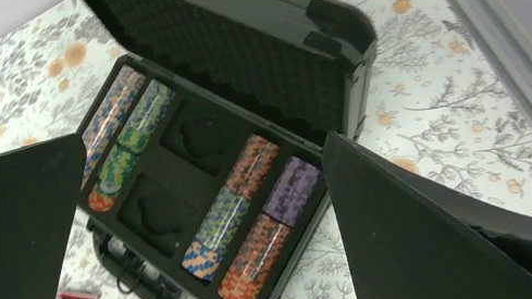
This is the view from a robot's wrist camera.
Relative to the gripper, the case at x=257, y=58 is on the right.
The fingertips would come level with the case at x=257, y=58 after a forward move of 19.3 centimetres.
